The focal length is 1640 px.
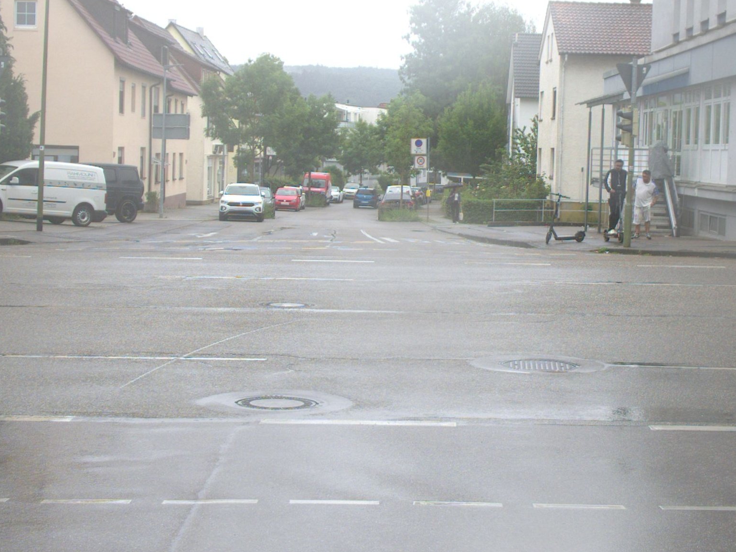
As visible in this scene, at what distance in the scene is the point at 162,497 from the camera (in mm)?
9738

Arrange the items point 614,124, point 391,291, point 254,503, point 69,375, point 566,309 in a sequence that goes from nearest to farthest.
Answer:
1. point 254,503
2. point 69,375
3. point 566,309
4. point 391,291
5. point 614,124

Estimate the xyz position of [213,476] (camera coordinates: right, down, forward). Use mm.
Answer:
(-985, 1270, 10443)

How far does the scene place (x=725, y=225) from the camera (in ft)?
138

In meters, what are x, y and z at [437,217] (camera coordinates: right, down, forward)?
(3.30, -2.77, 77.69)

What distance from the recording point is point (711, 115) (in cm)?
4382

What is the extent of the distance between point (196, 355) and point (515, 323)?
15.3ft

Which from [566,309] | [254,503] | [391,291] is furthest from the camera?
[391,291]

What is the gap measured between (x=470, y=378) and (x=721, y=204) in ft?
92.1

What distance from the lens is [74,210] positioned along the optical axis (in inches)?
1876

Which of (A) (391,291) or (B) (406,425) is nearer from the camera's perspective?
(B) (406,425)

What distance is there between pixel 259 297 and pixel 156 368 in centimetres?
677

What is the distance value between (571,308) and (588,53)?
53.8 m

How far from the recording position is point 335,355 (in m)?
16.6

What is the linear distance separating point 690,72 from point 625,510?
35.4 metres

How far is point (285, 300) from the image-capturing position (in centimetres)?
2203

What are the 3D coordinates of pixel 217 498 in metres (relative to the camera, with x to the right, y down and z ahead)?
(-0.89, 1.30, 9.64)

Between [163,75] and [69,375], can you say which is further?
[163,75]

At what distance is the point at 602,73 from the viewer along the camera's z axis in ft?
243

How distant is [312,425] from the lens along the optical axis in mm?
12540

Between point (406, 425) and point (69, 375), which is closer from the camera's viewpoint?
point (406, 425)

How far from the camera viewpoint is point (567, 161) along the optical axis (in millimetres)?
76925

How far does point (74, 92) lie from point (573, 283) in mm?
44406
